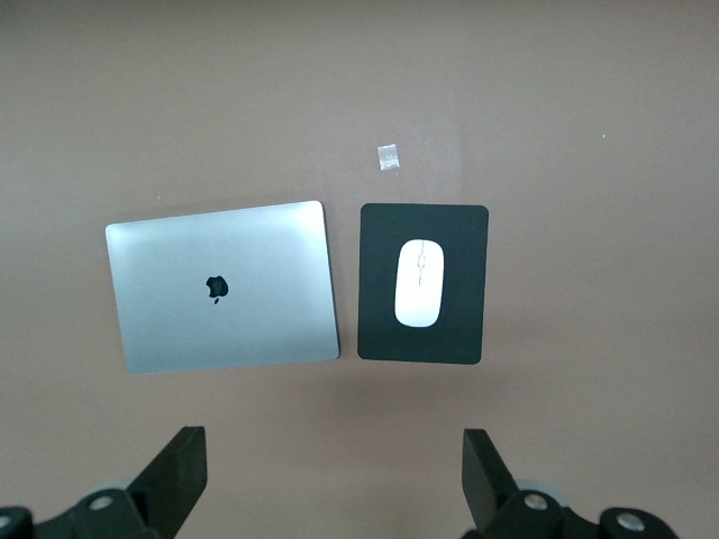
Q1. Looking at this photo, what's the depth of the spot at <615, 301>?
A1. 54.7 centimetres

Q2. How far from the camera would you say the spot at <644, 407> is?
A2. 55.7 centimetres

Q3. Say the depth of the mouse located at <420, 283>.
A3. 56.3 centimetres

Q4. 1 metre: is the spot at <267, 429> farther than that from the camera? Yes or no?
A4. no

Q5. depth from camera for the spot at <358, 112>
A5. 54.9 centimetres

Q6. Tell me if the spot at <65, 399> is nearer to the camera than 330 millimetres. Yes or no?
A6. no

